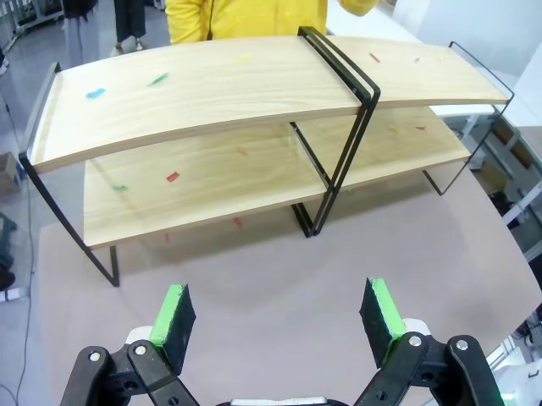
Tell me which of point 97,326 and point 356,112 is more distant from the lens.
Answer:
Point 97,326
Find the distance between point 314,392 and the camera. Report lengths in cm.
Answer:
46.7 centimeters
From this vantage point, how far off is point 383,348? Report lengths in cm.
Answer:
10.0 centimeters
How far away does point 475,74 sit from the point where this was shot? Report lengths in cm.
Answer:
50.9 centimeters
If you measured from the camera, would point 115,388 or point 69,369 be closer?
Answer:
Point 115,388
